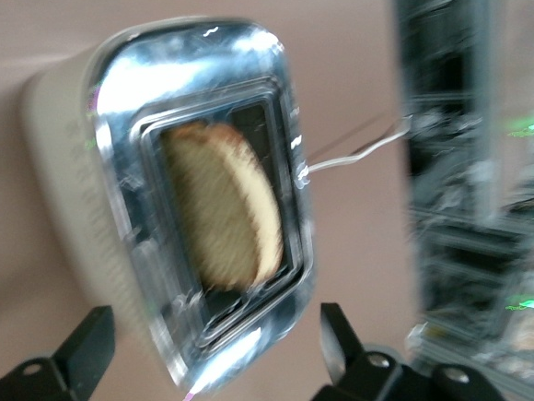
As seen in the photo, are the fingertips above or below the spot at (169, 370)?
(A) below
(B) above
B
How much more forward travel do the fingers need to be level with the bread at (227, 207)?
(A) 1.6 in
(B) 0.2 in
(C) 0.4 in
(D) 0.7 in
A
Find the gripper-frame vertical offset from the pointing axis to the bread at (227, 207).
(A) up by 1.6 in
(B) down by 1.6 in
A
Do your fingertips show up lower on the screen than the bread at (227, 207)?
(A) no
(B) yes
B
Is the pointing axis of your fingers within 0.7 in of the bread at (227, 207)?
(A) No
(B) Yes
A
